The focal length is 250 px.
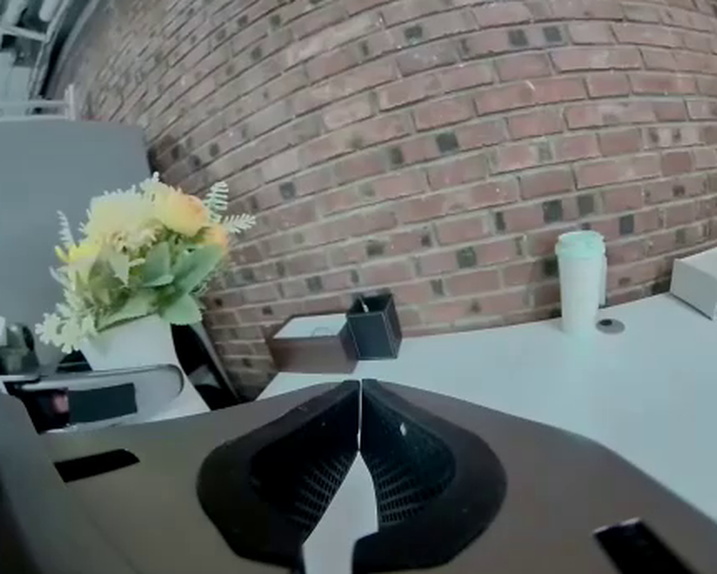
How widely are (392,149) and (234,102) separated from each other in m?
0.420

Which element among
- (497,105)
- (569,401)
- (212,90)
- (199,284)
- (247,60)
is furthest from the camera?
(212,90)

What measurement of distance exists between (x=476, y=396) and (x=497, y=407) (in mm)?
42

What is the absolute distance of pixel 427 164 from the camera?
1.470ft

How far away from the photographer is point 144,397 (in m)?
0.128

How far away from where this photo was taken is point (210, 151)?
55.3cm

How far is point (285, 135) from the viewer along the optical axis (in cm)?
49.2

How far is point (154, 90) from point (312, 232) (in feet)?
2.398

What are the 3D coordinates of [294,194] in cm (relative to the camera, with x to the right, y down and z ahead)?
(-14.8, -21.1, 54.1)

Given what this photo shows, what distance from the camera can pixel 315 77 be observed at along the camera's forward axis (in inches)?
16.74

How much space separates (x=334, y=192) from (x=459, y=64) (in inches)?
14.41

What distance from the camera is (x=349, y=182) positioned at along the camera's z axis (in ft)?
1.643

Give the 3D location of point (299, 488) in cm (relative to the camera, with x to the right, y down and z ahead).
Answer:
(-1.9, 6.7, 7.2)

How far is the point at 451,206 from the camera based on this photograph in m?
0.466

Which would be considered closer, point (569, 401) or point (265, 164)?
point (569, 401)

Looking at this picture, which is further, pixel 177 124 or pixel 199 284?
pixel 177 124

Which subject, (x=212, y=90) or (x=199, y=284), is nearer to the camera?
(x=199, y=284)

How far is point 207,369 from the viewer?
2.131 ft

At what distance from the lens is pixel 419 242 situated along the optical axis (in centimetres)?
51.2

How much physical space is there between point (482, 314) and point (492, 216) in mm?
217

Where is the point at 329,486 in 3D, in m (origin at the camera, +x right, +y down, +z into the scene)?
(-0.011, 0.080, 0.088)

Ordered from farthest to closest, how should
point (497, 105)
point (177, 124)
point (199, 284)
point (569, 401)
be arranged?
point (177, 124) > point (497, 105) > point (569, 401) > point (199, 284)

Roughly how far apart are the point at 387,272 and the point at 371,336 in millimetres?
143
